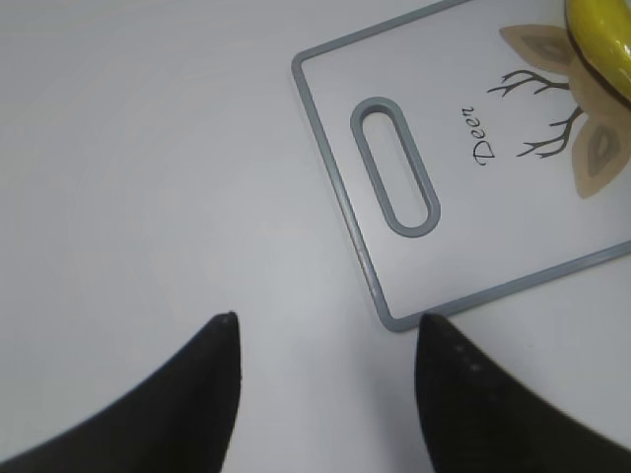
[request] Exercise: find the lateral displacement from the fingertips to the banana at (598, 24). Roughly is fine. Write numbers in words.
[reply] Right: nineteen centimetres
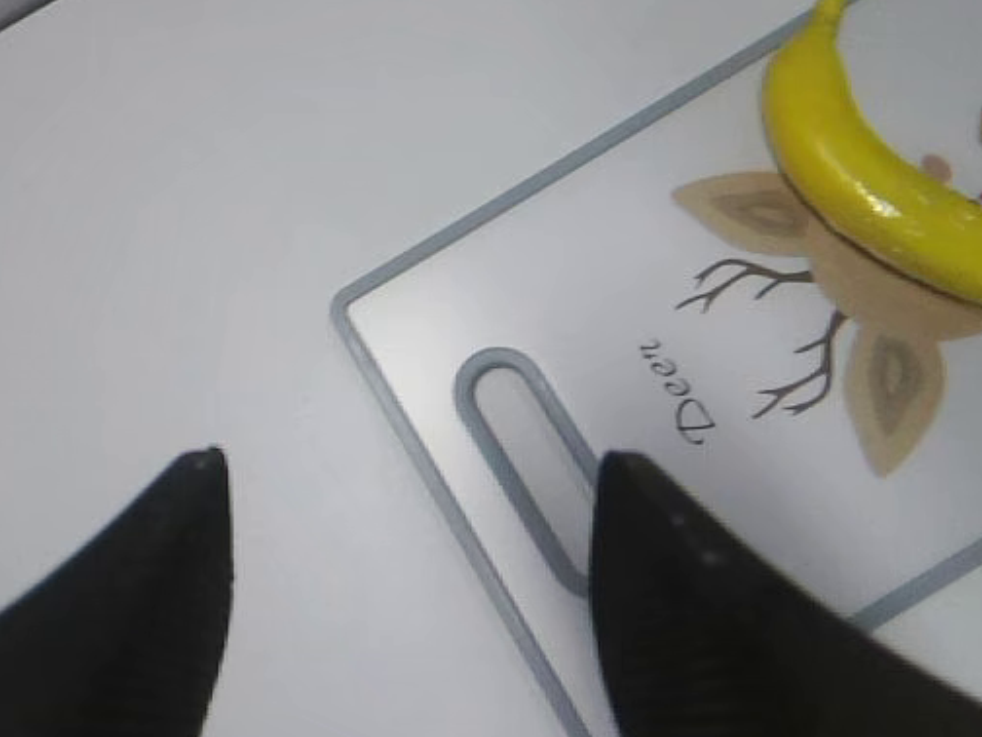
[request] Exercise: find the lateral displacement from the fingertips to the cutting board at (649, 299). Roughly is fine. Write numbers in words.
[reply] Right: eleven centimetres
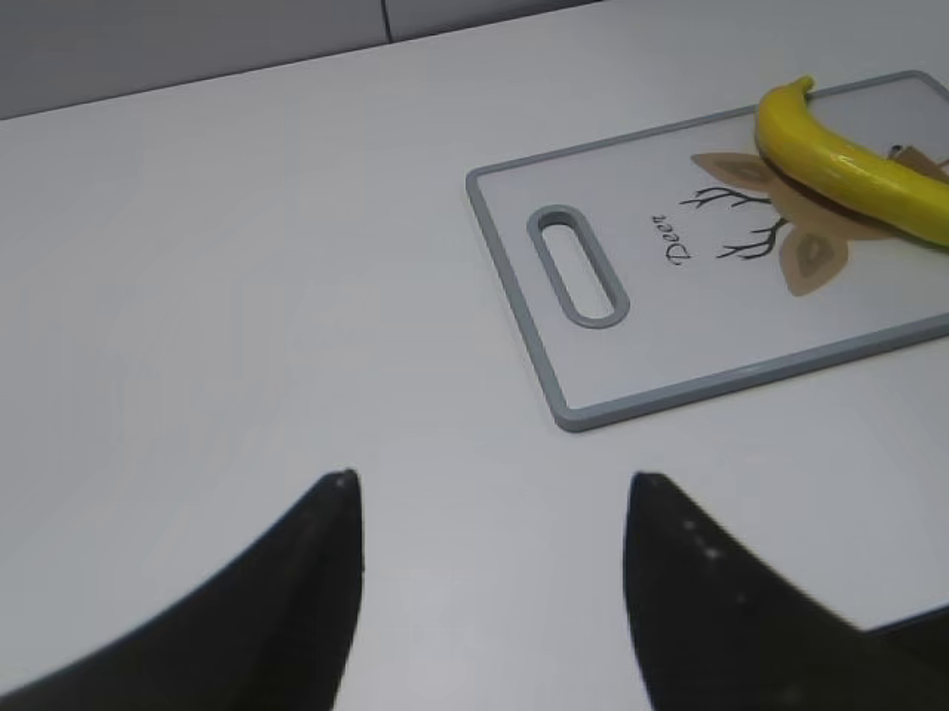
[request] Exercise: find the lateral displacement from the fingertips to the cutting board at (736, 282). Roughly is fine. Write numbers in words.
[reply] Right: fifteen centimetres
